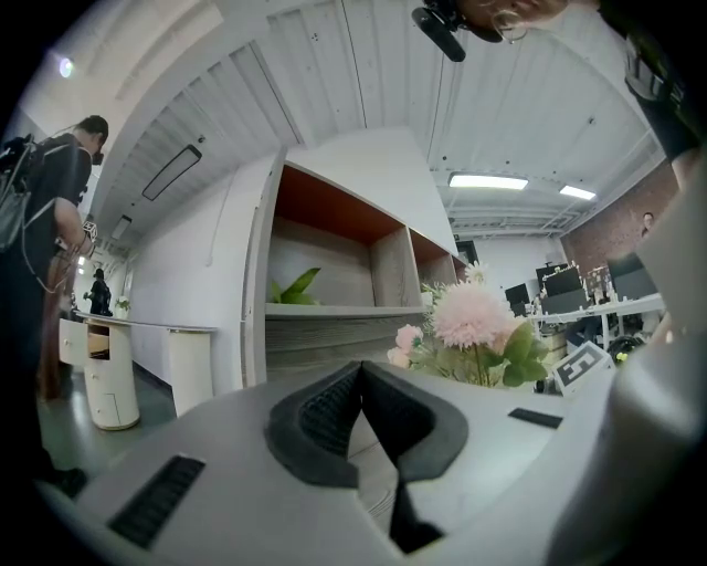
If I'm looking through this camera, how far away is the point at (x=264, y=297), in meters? 0.155 meters
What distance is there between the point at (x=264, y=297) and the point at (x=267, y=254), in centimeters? 4.8 centimeters
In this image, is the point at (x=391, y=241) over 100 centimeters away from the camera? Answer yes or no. no
